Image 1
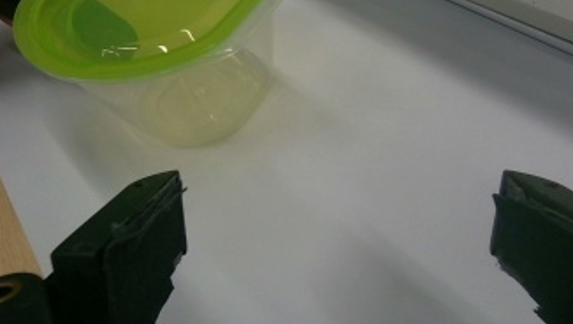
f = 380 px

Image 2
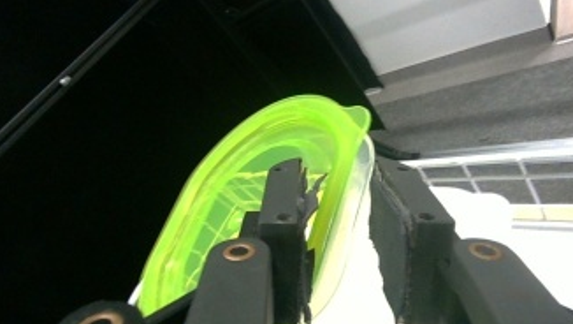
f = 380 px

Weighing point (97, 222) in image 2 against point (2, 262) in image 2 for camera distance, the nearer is point (2, 262) in image 2.
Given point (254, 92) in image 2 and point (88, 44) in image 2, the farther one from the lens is point (254, 92) in image 2.
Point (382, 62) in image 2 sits 187.7 cm from the camera.
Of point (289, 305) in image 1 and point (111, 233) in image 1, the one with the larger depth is point (289, 305) in image 1.
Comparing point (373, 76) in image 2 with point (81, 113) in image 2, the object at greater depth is point (373, 76) in image 2.
